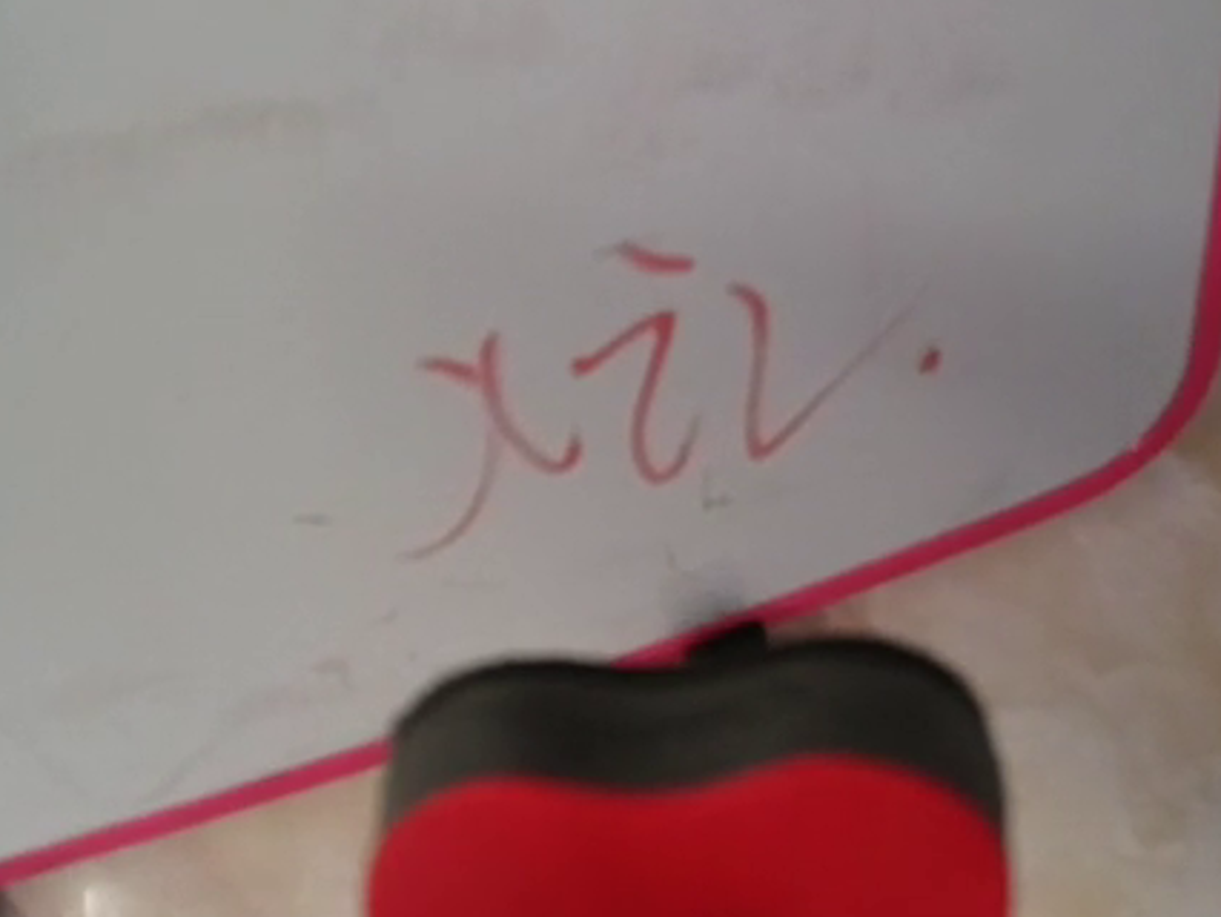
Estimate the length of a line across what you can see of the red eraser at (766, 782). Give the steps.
Actual size ≈ 3.4 cm
Opposite edges: (385, 782), (1001, 782)
Apparent size = 1001 - 385 = 616 px
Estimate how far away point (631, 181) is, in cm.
16.4
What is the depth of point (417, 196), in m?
0.15
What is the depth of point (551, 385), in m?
0.18
